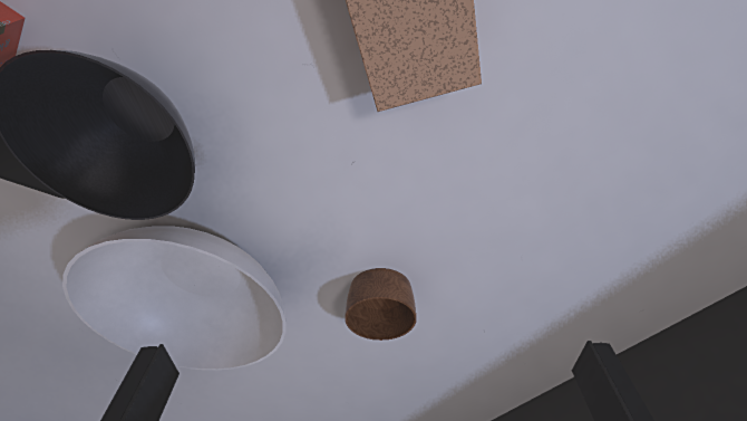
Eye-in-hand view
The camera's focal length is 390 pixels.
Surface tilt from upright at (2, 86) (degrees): 16
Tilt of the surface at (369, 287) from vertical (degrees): 2
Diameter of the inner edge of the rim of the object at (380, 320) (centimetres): 6.9
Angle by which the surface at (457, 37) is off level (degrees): 0
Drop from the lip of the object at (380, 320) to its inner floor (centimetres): 3.8
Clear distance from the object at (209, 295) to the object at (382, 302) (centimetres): 5.9
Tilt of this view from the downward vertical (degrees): 38
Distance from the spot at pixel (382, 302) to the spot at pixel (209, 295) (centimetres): 19.5
